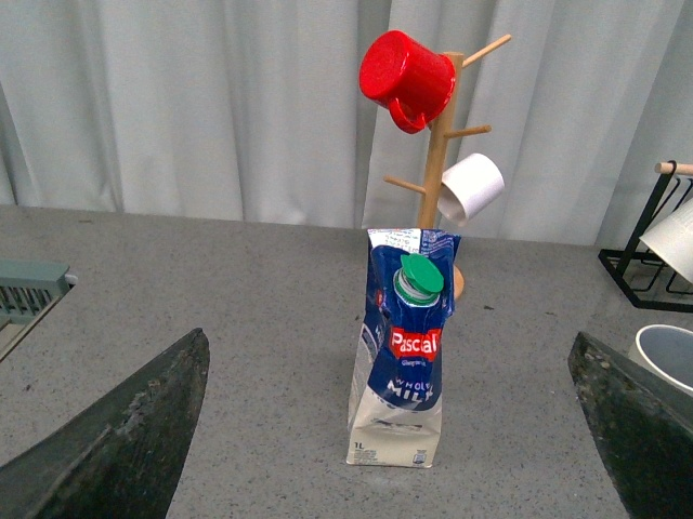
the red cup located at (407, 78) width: 9 cm.
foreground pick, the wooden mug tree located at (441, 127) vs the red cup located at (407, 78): The red cup.
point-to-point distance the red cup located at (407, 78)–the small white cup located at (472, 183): 17 cm.
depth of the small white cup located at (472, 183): 51 cm.
